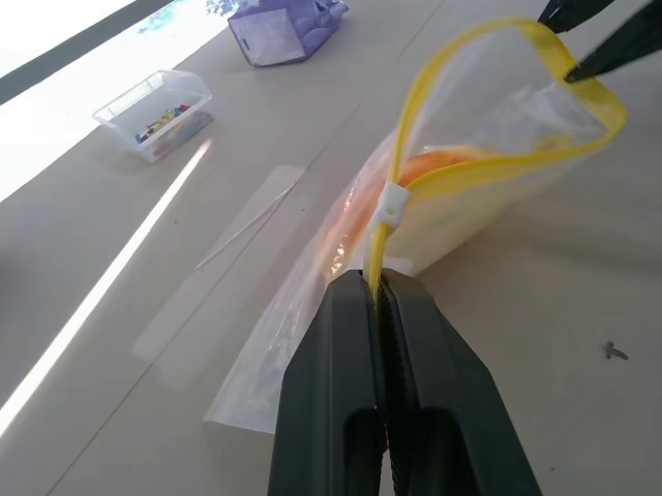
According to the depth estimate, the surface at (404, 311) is 73 mm from the camera.
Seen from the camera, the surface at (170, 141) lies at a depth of 430 mm.
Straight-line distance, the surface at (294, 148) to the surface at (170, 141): 162 mm.
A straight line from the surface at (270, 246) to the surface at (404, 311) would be 209 mm long.
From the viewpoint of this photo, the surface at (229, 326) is 239 mm away.
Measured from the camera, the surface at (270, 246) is 274 mm away.
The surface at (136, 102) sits 471 mm from the camera.
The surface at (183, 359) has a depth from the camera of 235 mm.
